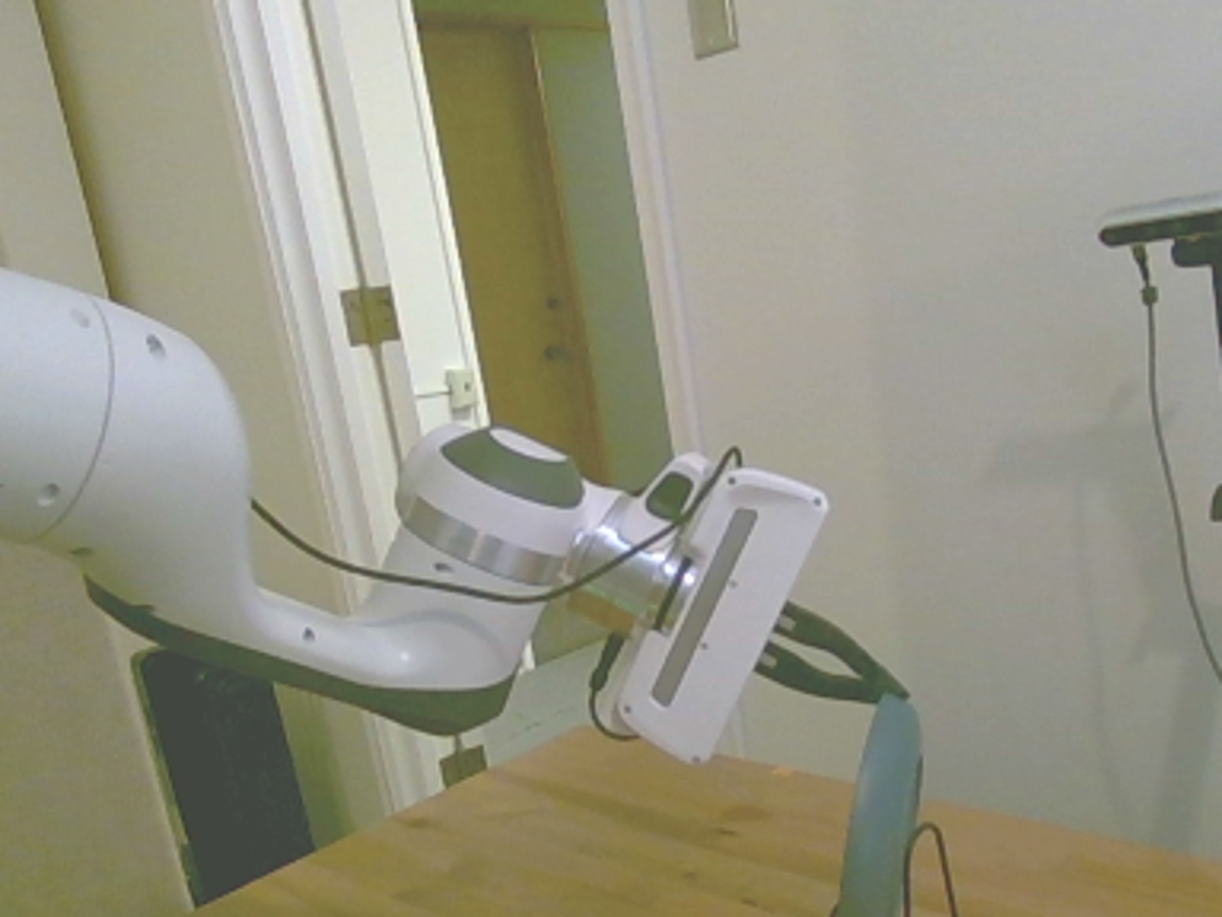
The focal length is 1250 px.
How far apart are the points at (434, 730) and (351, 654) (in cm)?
7.9
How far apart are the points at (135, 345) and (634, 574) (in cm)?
33.4
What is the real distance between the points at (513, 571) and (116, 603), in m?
0.205
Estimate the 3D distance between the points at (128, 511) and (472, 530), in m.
0.199
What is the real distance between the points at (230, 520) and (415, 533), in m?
0.147
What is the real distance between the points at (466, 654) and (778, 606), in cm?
20.7
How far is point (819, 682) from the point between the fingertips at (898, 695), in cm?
5.4
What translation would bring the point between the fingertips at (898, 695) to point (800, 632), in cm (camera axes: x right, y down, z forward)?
-6.5, -4.2, -1.2
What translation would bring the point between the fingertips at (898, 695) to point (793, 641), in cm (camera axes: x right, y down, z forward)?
-7.0, -3.6, -1.1
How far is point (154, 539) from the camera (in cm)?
54.3
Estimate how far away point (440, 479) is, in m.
0.702
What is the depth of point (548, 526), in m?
0.710
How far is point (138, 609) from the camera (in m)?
0.576
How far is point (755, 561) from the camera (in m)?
0.804
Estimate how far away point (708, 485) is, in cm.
79.2
